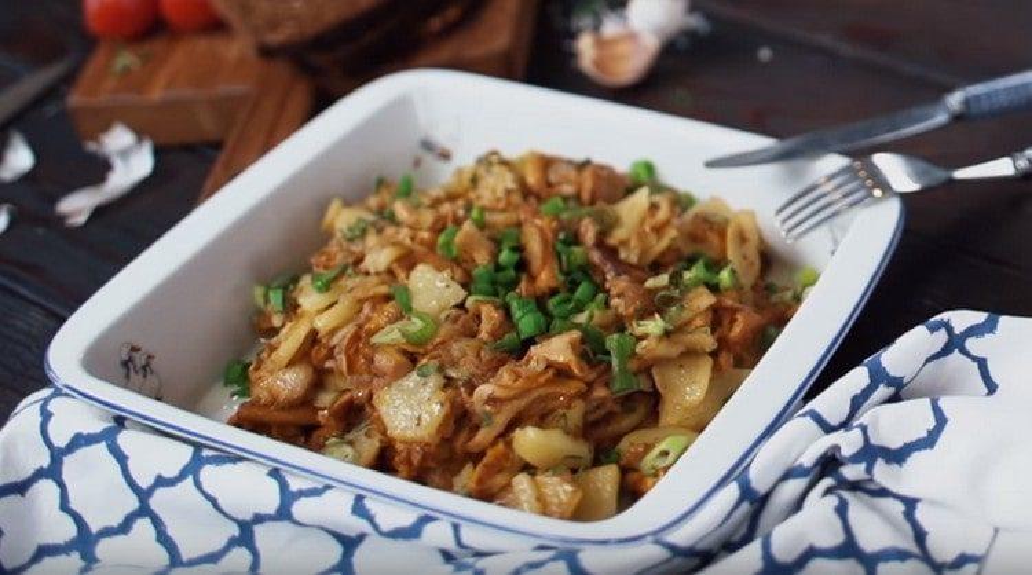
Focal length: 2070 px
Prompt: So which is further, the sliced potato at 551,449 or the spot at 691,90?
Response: The spot at 691,90

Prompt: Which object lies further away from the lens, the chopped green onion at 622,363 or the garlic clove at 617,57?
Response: The garlic clove

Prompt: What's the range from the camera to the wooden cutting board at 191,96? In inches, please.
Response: 33.2in

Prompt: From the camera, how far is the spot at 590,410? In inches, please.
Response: 24.5in

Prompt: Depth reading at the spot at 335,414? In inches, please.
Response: 25.1in

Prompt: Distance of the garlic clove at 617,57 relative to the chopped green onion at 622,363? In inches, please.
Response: 9.5in

